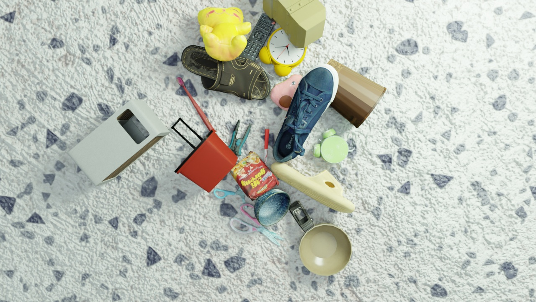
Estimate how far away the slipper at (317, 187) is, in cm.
108.8
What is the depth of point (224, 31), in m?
0.984
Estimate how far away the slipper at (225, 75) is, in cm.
106.4
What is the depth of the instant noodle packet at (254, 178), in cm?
107.9
